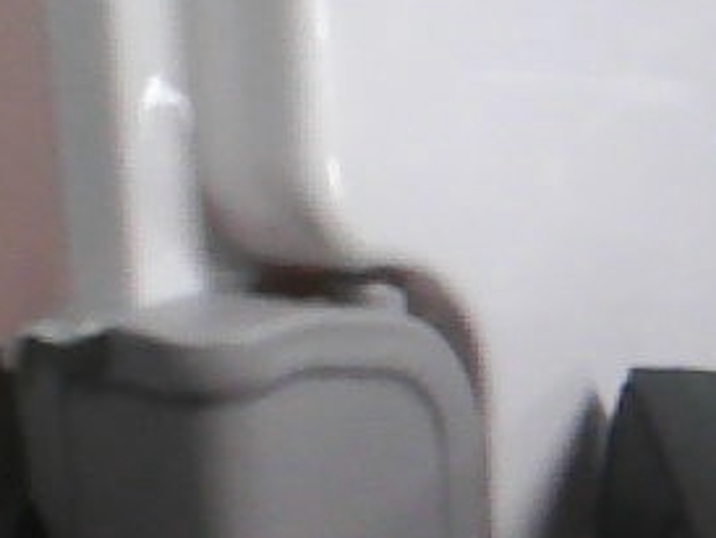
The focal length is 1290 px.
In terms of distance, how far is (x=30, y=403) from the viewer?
89 mm

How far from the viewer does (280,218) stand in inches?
3.56

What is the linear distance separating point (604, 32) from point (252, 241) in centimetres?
4.0

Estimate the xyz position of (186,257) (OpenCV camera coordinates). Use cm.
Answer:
(-1.2, -0.1, 9.2)

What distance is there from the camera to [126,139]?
8.8cm

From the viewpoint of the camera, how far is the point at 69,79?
0.293 ft

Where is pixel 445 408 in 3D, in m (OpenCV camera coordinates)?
(0.007, 0.010, 0.098)

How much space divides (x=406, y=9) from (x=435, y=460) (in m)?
0.034

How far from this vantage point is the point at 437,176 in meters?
0.098

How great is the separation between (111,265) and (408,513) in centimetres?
2.8

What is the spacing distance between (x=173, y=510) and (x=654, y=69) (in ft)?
0.229

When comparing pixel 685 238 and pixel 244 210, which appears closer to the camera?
pixel 244 210

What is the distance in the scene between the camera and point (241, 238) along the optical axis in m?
0.093

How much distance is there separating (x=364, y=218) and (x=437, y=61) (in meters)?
0.014

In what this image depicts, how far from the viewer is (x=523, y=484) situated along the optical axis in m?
0.114

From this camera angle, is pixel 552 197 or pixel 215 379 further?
pixel 552 197

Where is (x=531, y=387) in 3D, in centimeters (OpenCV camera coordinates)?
(1.5, 1.0, 11.2)

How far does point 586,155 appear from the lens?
0.115 m

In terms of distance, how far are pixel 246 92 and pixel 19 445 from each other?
30mm

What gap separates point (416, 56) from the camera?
0.309 feet
